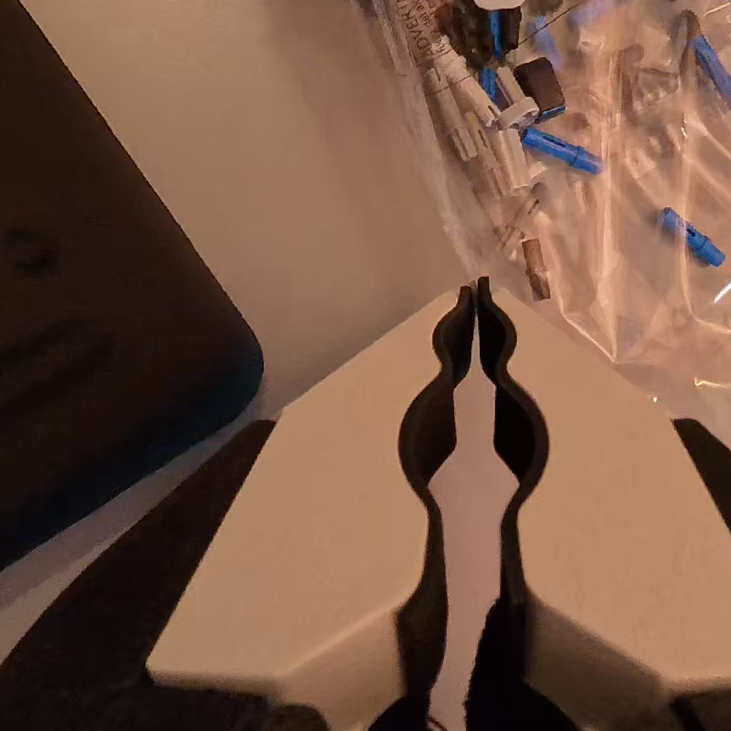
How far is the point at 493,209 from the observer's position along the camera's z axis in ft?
0.589

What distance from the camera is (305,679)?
66mm

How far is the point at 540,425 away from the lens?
0.092 m

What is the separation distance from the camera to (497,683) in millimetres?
176

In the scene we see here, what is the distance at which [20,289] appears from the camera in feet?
0.474

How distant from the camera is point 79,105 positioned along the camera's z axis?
0.508 feet

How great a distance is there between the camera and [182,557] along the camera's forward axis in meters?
0.079

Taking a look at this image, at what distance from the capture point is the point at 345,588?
0.073 metres

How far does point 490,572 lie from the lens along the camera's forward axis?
178 mm
